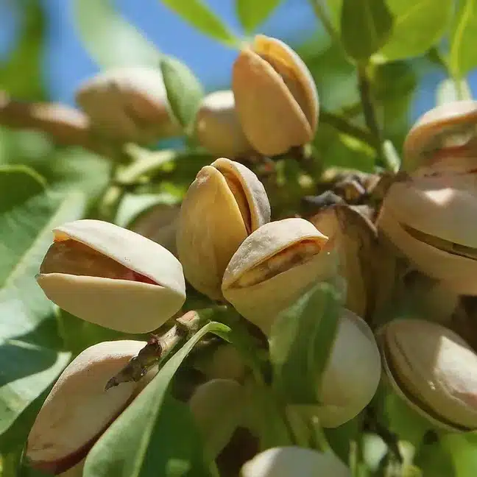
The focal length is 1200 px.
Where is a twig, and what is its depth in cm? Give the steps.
Location: (157, 350)
Edge pixels: (106, 390), (199, 315)
Size in the image = √((199 - 106)² + (390 - 315)²) = 119 px
Physical size ≈ 1.5 cm
Depth = focal length × physical size / size in the image = 1200 × 1.5 / 119 = 15.1 cm
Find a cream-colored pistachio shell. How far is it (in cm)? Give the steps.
Location: (115, 291)
Edge pixels: (44, 260), (184, 299)
Size in the image = √((184 - 44)² + (299 - 260)²) = 145 px
Physical size ≈ 2.0 cm
Depth = focal length × physical size / size in the image = 1200 × 2.0 / 145 = 16.6 cm
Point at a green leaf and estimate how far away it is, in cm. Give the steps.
Location: (305, 343)
Edge pixels: (288, 402), (321, 283)
Size in the image = √((321 - 288)² + (402 - 283)²) = 123 px
Physical size ≈ 1.5 cm
Depth = focal length × physical size / size in the image = 1200 × 1.5 / 123 = 14.6 cm
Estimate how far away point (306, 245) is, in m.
0.163
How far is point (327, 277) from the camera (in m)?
0.162
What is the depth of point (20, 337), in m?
0.189
